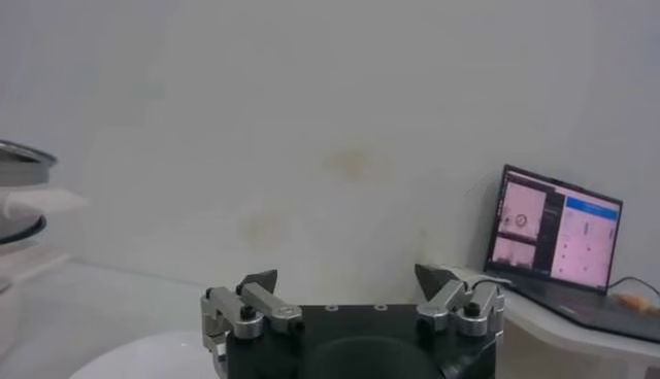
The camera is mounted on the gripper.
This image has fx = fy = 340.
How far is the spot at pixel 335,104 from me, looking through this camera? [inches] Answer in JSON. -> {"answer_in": 28.0}
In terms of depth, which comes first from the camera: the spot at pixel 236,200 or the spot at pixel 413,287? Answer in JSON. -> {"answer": "spot at pixel 236,200"}
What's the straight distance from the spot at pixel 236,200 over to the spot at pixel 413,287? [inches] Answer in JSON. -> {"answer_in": 17.6}
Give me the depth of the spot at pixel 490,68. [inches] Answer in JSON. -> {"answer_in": 30.6}
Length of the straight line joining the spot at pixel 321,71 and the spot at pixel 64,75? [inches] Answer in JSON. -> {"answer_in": 19.0}
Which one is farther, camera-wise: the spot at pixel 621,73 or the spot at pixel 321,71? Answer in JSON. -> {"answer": "spot at pixel 621,73"}
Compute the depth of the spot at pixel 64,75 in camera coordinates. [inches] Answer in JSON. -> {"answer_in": 24.7}
